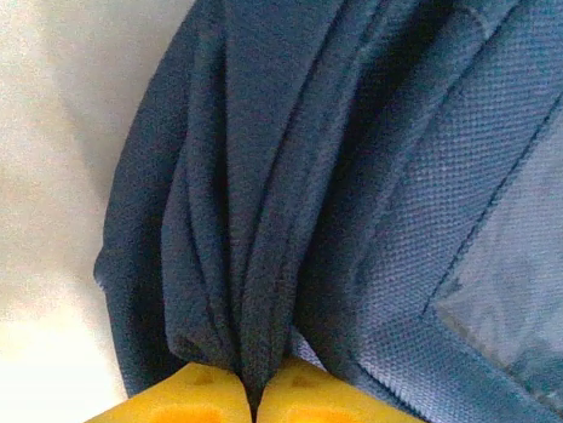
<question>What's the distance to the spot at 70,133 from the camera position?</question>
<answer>Approximately 103 mm.</answer>
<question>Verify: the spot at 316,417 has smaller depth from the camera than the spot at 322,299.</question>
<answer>yes</answer>
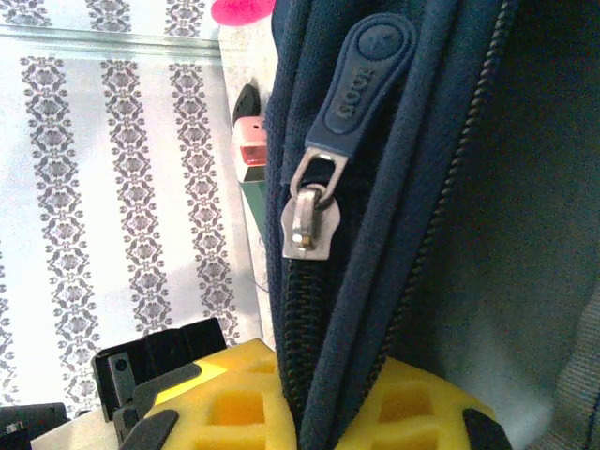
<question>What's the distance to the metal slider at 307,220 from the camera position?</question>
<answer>Approximately 66 mm.</answer>
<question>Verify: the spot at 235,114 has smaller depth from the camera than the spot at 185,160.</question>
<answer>yes</answer>
